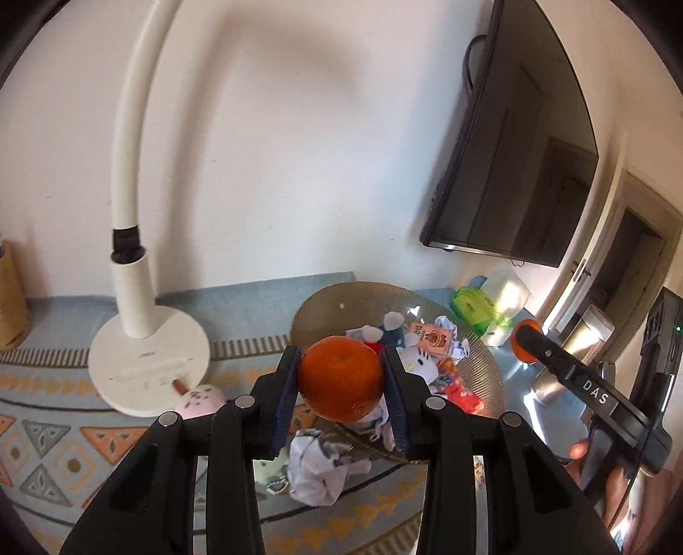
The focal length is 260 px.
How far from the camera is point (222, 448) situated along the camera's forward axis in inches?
2.15

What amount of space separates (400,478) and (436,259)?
0.447 meters

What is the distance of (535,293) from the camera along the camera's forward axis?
115.4 centimetres

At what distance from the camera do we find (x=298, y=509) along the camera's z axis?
165 mm

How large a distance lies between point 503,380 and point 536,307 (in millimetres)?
1405

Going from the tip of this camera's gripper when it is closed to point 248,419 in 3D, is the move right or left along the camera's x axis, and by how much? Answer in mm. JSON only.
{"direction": "left", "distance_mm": 28}

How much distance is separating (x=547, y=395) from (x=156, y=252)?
0.666 m

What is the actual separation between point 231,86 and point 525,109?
434 millimetres

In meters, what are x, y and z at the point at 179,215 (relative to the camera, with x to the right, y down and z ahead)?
(-0.193, -0.084, 0.268)

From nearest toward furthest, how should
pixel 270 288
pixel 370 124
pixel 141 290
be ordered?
pixel 141 290 → pixel 370 124 → pixel 270 288

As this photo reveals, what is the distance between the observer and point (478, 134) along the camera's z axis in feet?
0.877

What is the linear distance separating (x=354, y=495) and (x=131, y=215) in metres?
0.336

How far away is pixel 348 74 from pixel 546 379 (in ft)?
1.895

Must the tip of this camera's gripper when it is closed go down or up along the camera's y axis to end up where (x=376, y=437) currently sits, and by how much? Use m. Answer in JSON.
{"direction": "down", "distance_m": 0.090}

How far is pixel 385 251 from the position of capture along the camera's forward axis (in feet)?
1.514

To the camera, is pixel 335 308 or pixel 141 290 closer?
pixel 141 290

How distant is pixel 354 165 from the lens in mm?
337

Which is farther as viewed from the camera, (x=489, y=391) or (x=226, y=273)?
(x=226, y=273)

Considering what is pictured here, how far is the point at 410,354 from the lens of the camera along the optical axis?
0.231 m

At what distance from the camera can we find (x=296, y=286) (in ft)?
1.331

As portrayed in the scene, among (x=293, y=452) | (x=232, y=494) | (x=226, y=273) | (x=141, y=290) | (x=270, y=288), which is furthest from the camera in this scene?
(x=270, y=288)

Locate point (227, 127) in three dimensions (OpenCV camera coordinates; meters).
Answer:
(-0.124, -0.176, 0.236)

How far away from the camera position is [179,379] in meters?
0.219

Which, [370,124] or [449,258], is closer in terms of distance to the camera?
[370,124]

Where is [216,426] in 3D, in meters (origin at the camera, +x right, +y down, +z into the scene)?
(-0.036, 0.042, 0.063)

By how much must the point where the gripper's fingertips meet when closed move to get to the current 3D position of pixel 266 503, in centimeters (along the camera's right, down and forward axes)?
(-6.3, 15.5, 3.2)

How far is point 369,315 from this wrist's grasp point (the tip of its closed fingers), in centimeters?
25.4
